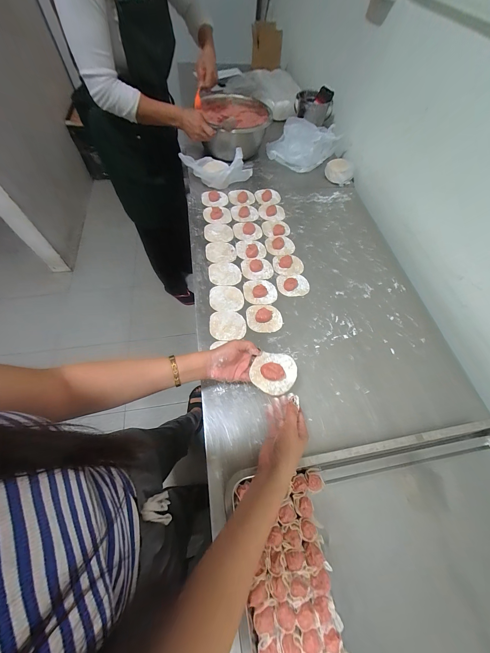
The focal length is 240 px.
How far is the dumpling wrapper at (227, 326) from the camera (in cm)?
58.5
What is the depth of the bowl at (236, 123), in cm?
90.1
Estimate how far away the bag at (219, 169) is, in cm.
82.3
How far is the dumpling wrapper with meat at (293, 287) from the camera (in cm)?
64.5
